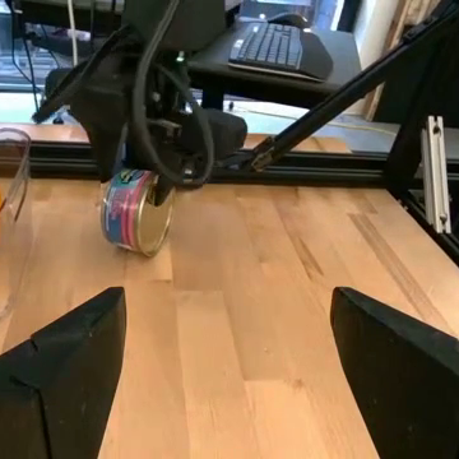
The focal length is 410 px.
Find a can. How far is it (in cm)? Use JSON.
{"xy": [135, 212], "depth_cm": 37.0}
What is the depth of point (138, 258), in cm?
43.5
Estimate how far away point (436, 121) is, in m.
0.537
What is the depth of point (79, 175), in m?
0.555
